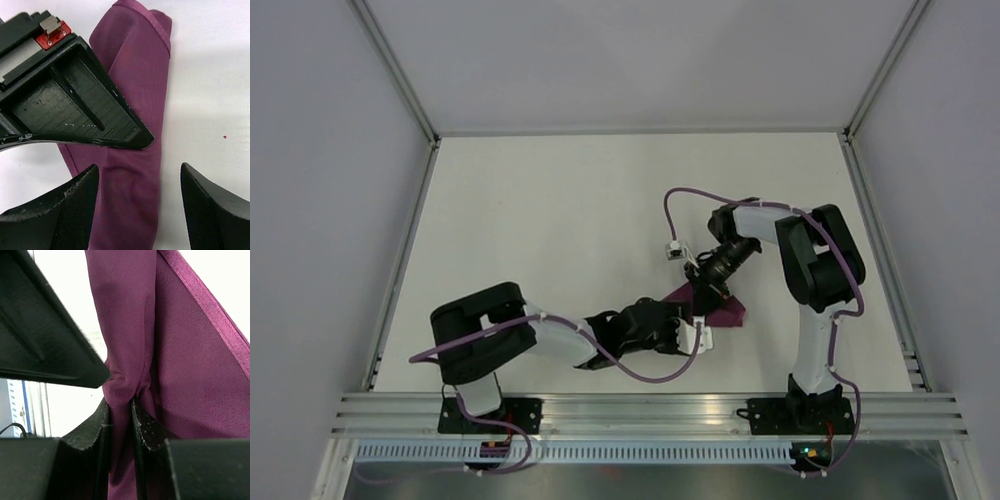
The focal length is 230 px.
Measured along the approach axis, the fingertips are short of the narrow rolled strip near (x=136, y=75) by 6.6 cm.
